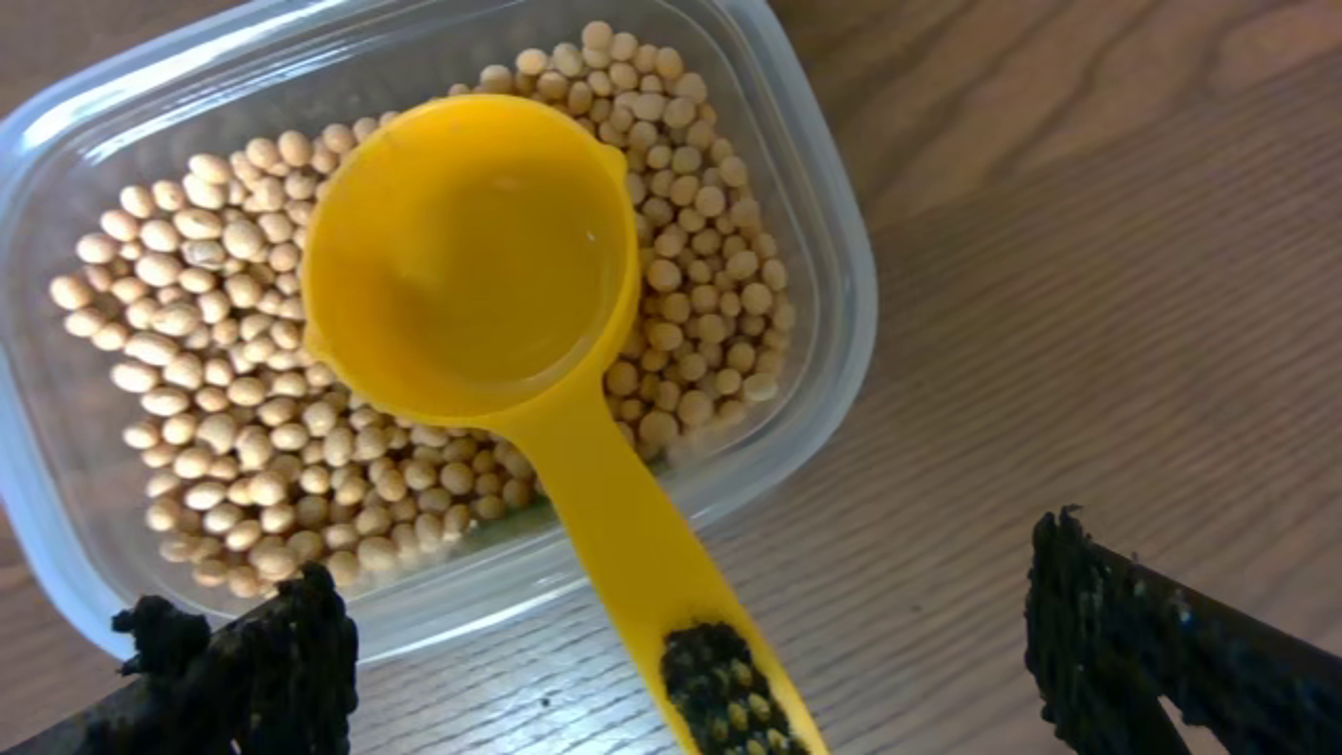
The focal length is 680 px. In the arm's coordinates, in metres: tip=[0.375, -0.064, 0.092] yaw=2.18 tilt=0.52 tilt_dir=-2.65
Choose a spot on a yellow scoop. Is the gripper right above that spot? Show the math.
Yellow scoop: pixel (472, 261)
Where the gripper would land: (655, 590)
Offset right in the picture ≈ -0.039 m
Offset up in the picture ≈ 0.064 m
Picture right, in the arm's axes = (cos(yaw), sin(yaw)) = (cos(2.18), sin(2.18)) = (-0.572, 0.820)
Picture up, in the arm's axes = (-sin(yaw), cos(yaw)) = (-0.820, -0.572)
Move = offset right × picture right + offset up × picture up = -0.039 × (-0.572, 0.820) + 0.064 × (-0.820, -0.572) = (-0.030, -0.069) m
Target = tip + move = (0.375, -0.064) + (-0.030, -0.069) = (0.345, -0.133) m
Length of the move = √((-0.030)² + (-0.069)²) = 0.075 m
Lined up (within 0.02 m)? 0.075 ≥ 0.02, so no
